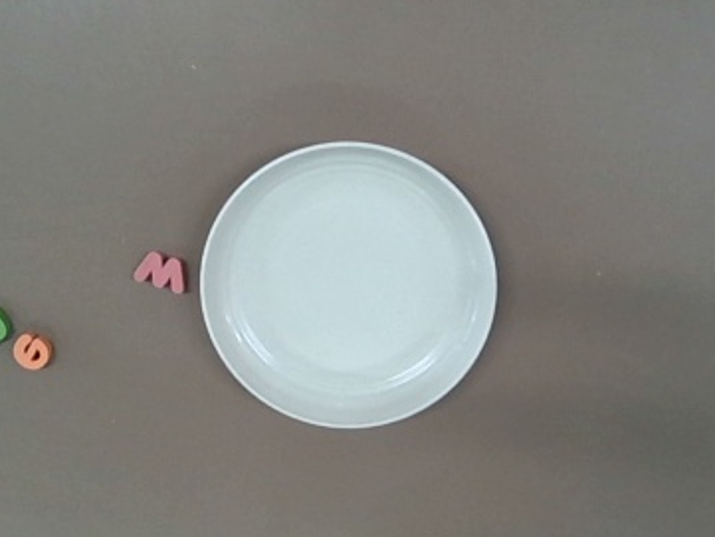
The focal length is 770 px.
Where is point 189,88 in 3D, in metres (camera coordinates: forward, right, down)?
(0.510, -0.111, -0.119)

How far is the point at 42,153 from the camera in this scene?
20.57 inches

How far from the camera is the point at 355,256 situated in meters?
0.527

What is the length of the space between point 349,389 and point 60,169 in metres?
0.251

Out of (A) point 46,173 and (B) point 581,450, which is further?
(B) point 581,450

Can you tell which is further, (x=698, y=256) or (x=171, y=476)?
(x=171, y=476)

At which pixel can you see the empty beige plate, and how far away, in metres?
(351,284), 0.532 metres

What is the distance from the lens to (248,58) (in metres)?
0.504

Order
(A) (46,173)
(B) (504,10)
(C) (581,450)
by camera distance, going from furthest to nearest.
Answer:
(C) (581,450)
(A) (46,173)
(B) (504,10)

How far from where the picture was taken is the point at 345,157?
506mm

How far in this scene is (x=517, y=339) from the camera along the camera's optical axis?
54.4cm

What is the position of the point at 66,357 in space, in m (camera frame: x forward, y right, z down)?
(0.558, -0.213, 0.065)

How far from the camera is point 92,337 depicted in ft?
1.816

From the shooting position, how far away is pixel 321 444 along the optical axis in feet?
1.867

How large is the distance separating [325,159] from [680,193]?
0.239 meters

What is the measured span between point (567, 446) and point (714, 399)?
110 millimetres

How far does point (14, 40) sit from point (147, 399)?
263mm

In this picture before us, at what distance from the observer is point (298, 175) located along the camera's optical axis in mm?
512
